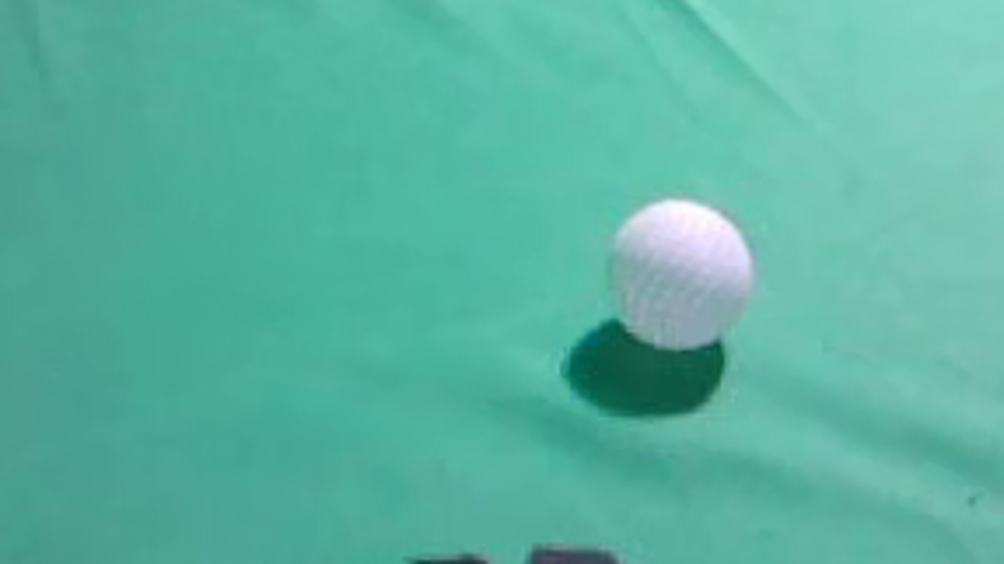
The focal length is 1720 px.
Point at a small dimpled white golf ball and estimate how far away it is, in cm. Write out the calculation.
Position in the image: (676, 253)
Edge pixels: (682, 201), (682, 348)
Span in the image = 348 − 201 = 147 px
Actual span ≈ 3.9 cm
Depth = focal length × actual span / span in the image = 1720 × 3.9 / 147 = 45.6 cm
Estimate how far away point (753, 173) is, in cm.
53.9
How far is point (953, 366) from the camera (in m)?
0.47
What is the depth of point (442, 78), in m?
0.59
